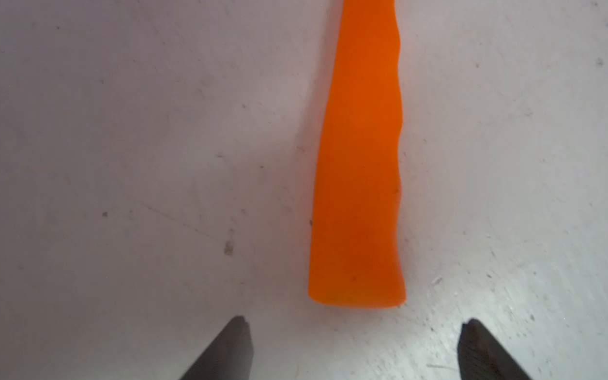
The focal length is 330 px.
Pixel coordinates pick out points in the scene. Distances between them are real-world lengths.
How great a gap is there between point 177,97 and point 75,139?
1.58 inches

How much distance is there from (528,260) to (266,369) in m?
0.108

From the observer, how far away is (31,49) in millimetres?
134

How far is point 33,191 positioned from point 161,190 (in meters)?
0.046

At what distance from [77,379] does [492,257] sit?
161 mm

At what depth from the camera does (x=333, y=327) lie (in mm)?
130

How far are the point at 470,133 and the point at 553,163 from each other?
0.115ft

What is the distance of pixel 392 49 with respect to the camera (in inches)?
4.60

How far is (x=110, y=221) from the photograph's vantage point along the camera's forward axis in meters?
0.135

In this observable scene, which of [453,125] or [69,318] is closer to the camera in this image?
[453,125]

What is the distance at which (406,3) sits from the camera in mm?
116

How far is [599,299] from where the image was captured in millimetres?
117

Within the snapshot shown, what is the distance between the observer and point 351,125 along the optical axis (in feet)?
0.394

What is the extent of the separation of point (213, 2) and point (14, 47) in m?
0.076

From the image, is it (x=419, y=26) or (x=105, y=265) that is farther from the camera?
(x=105, y=265)

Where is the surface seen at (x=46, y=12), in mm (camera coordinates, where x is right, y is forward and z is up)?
(-96, 133, 64)

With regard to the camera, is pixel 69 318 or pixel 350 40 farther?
pixel 69 318

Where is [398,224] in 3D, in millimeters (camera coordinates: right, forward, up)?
(37, 123, -12)

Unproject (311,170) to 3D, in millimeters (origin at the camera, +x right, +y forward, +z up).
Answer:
(4, 125, 8)

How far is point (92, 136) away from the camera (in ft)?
0.439

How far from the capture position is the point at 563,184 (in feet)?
0.375
